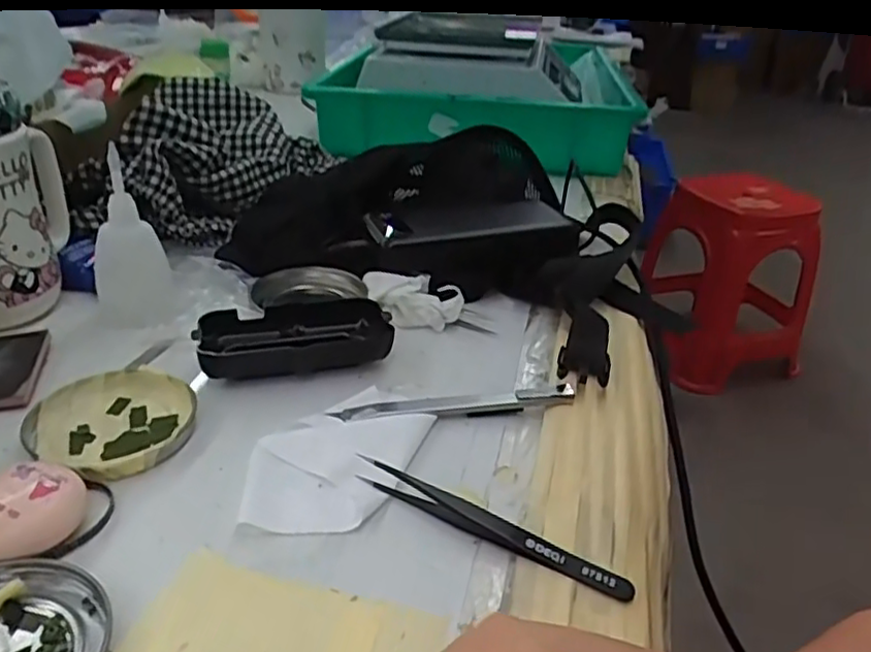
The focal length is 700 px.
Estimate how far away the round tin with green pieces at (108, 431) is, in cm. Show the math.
Edges: (21, 443), (196, 399)
Real size ≈ 9.1 cm
Apparent size = √((196 - 21)² + (443 - 399)²) = 180 px
Depth = focal length × real size / apparent size = 700 × 9.1 / 180 = 35.4 cm
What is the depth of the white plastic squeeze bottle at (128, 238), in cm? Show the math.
Edges: (113, 142), (113, 319)
Real size ≈ 10.7 cm
Apparent size = 319 - 142 = 177 px
Depth = focal length × real size / apparent size = 700 × 10.7 / 177 = 42.3 cm
